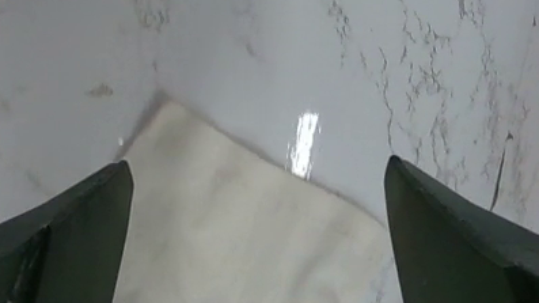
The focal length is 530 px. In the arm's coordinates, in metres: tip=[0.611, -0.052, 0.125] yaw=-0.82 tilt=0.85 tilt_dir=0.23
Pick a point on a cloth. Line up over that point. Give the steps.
Cloth: pixel (249, 265)
Spot straight below the gripper: (139, 110)
Error right in the image: about 0.059 m
Error up in the image: about -0.093 m
Image right, in the arm's axes = (cos(yaw), sin(yaw)) = (cos(-0.82), sin(-0.82)) = (0.682, -0.731)
Image up, in the arm's axes = (-sin(yaw), cos(yaw)) = (0.731, 0.682)
Move = error right * image right + error up * image up = 0.059 * (0.682, -0.731) + (-0.093) * (0.731, 0.682) = (-0.028, -0.107) m
Goal = tip + move = (0.611, -0.052) + (-0.028, -0.107) = (0.583, -0.159) m
Distance to move = sqrt((-0.028)^2 + (-0.107)^2) = 0.111 m
Lined up already (within 0.02 m)? 0.111 >= 0.02, so no
